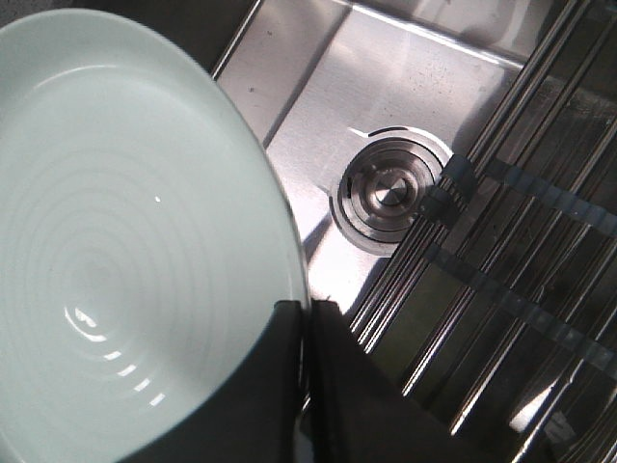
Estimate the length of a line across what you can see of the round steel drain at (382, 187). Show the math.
True size ~ 13.6 cm
Edge pixels: (352, 241), (417, 129)
Apparent size = sqrt((417 - 352)**2 + (241 - 129)**2) = 129 px
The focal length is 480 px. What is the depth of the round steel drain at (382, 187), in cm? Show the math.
Depth = focal length * true size / apparent size = 480 * 13.6 / 129 = 50.6 cm
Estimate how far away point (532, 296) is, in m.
0.334
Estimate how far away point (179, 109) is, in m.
0.151
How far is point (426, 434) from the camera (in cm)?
6.5
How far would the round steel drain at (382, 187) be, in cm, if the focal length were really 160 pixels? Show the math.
Depth = focal length * true size / apparent size = 160 * 13.6 / 129 = 16.9 cm
